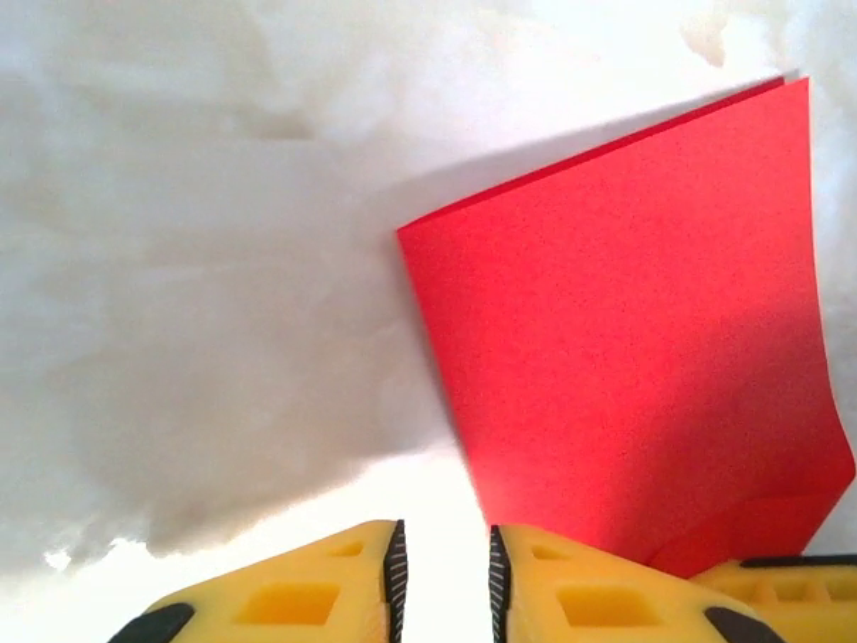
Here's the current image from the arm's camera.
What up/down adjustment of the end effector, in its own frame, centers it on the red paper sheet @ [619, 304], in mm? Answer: 28 millimeters up.
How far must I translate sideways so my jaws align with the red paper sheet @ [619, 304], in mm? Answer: 36 millimeters to the right.
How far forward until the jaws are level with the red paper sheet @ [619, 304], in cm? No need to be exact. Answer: About 4 centimeters.
